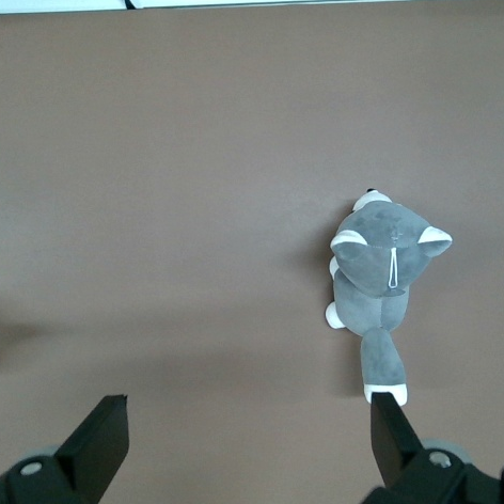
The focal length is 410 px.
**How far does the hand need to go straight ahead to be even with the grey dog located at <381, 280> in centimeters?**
Approximately 31.8 cm

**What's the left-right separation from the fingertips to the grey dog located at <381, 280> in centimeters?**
13.6 cm right

